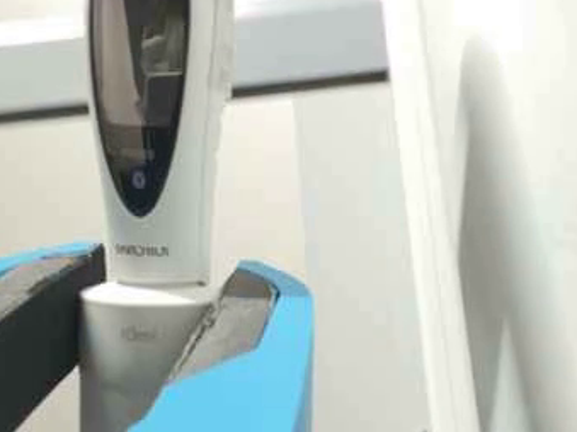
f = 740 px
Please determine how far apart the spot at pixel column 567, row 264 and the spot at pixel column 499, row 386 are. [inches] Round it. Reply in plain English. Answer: The distance of the spot at pixel column 567, row 264 from the spot at pixel column 499, row 386 is about 4 inches.
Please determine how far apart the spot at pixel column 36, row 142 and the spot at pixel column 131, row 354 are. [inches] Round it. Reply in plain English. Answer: The distance of the spot at pixel column 36, row 142 from the spot at pixel column 131, row 354 is about 48 inches.
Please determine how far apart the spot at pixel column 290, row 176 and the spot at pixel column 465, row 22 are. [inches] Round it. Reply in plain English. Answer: The distance of the spot at pixel column 290, row 176 from the spot at pixel column 465, row 22 is about 32 inches.
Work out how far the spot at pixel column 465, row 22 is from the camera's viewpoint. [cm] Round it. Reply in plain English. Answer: The distance between the lens and the spot at pixel column 465, row 22 is 40 centimetres.
